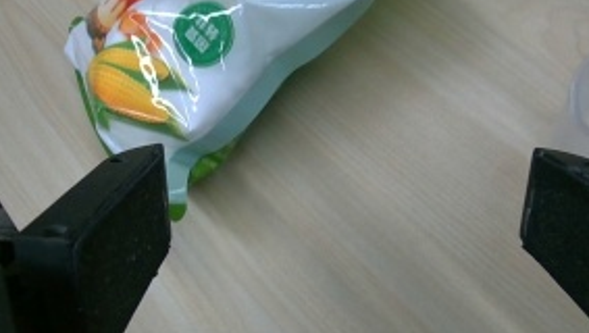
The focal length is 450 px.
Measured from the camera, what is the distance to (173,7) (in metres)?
0.180

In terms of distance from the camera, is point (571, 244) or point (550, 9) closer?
point (571, 244)

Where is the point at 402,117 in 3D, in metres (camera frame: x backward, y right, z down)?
(-0.208, 0.050, -0.023)

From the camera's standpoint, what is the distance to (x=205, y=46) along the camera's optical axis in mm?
173

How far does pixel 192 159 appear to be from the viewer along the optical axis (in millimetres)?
188

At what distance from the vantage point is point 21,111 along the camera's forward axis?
252 mm

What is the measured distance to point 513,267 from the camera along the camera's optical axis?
0.593 ft

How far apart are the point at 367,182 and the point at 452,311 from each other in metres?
0.063

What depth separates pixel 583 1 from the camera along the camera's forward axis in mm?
207

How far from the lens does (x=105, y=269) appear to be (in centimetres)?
7.2

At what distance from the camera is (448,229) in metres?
0.189

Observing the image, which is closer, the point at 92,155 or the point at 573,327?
the point at 573,327

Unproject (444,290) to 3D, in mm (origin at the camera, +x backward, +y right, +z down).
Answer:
(-183, 60, 50)

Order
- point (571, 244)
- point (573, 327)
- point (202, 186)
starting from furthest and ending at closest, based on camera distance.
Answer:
point (202, 186)
point (573, 327)
point (571, 244)

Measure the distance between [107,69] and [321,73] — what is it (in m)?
0.098

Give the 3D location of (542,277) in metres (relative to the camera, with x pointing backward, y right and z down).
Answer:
(-0.178, 0.098, 0.044)

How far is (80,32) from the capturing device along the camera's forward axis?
0.212 metres

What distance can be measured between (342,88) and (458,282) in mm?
101

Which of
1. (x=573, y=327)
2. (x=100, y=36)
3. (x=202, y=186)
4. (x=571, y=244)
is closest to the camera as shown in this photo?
(x=571, y=244)

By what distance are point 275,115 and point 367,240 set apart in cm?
7.4

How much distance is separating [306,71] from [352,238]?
85mm

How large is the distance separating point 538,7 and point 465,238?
11.9cm

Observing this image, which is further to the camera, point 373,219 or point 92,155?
point 92,155
